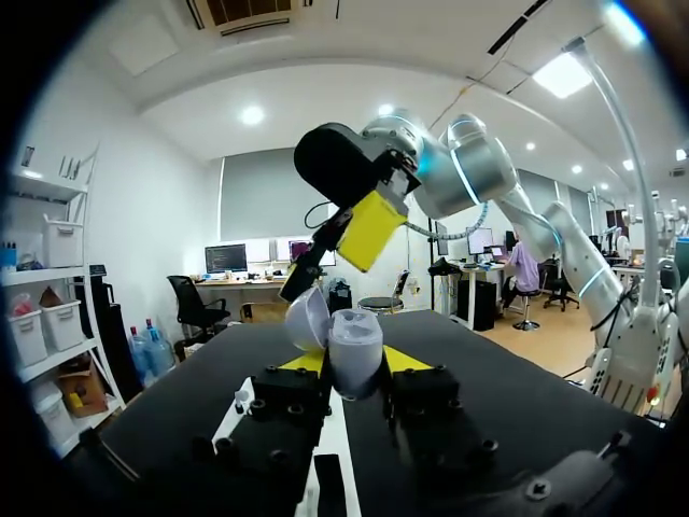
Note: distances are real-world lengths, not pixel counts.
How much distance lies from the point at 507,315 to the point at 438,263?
4.375 feet

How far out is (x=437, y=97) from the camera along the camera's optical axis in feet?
5.63

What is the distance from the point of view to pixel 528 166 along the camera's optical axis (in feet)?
9.85

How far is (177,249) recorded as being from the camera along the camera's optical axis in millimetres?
2100

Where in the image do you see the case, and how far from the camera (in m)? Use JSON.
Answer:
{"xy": [354, 349], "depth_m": 0.104}

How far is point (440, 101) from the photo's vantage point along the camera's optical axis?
178.5 cm

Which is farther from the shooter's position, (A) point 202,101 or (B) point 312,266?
(A) point 202,101

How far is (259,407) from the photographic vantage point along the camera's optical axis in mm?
70

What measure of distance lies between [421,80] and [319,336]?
87.88 inches

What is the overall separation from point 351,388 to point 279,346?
443 mm

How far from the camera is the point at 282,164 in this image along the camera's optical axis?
284.5 centimetres

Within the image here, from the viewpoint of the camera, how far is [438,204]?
0.33 m

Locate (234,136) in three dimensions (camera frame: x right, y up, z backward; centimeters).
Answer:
(-149.5, 156.7, -219.8)

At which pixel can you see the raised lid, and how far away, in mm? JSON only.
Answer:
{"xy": [307, 319], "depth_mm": 113}

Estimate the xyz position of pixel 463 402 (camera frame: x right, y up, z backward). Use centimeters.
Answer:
(14.8, -19.0, -24.0)

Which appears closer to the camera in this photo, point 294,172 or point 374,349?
point 374,349

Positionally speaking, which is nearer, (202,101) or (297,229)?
(202,101)

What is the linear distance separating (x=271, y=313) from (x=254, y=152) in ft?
8.57

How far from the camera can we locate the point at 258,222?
284.5 cm
